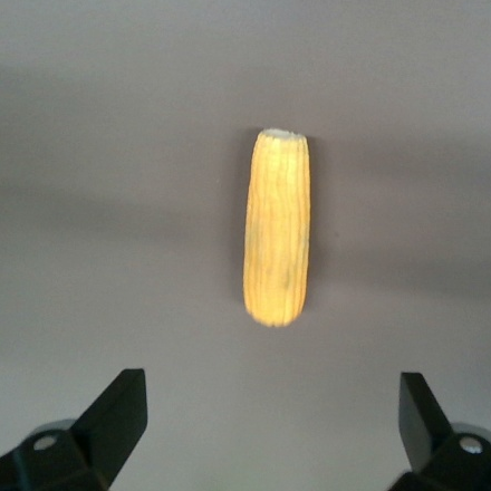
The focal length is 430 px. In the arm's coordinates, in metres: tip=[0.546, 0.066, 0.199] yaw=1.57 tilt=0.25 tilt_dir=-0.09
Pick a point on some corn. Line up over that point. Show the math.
Corn: at (277, 228)
Spot straight below the gripper: (292, 228)
Error right in the image ≈ -0.011 m
Error up in the image ≈ 0.001 m
Image right, in the arm's axes = (cos(yaw), sin(yaw)) = (cos(1.57), sin(1.57)) = (0.001, 1.000)
Image up, in the arm's axes = (-sin(yaw), cos(yaw)) = (-1.000, 0.001)
Move = error right * image right + error up * image up = -0.011 * (0.001, 1.000) + 0.001 * (-1.000, 0.001) = (-0.001, -0.011) m
Goal = tip + move = (0.546, 0.066) + (-0.001, -0.011) = (0.545, 0.055) m
Length of the move = sqrt((-0.001)^2 + (-0.011)^2) = 0.011 m
Lined up already (within 0.02 m)? 0.011 < 0.02, so yes
